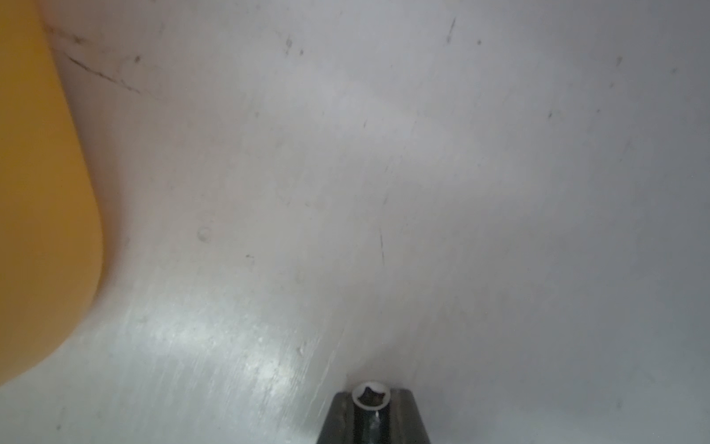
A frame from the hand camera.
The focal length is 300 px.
**how far point x=336, y=306 from point x=492, y=344
Use m. Round it.**
0.05 m

**From point x=336, y=333, how far is point x=493, y=250? Use m. Round it.**
0.05 m

**How far away from the viewer does point x=594, y=418 sit? Use m. Round it.**
0.10 m

**What's the straight distance from point x=560, y=184 over to point x=86, y=428? Use m. Round it.**
0.17 m

**For this image, determine the depth of point x=86, y=428. Use m. Round it.**
0.10 m

